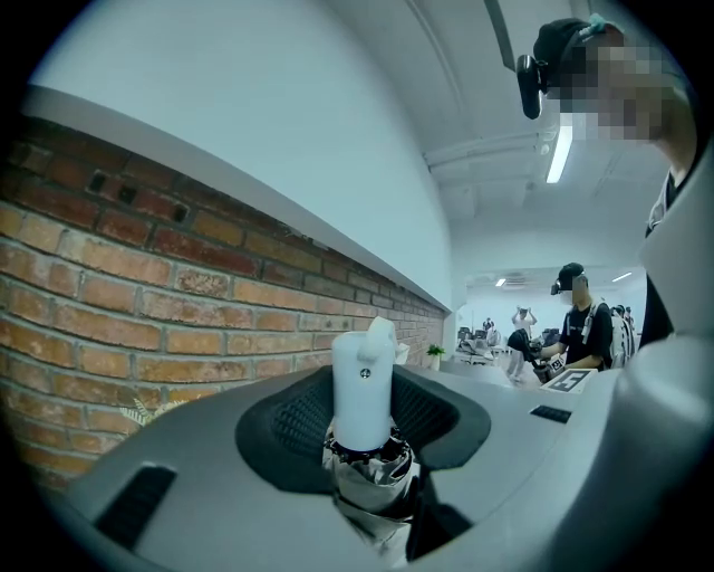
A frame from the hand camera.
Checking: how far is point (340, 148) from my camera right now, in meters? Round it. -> 0.38 m
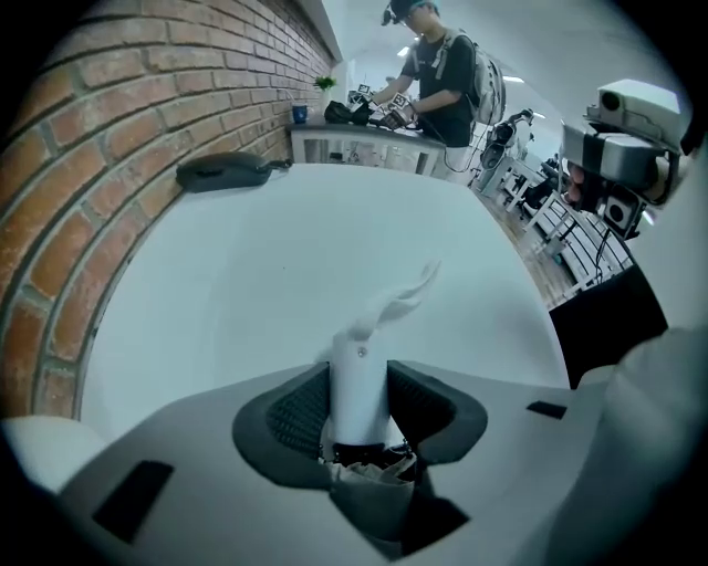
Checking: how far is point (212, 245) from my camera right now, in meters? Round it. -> 0.16 m
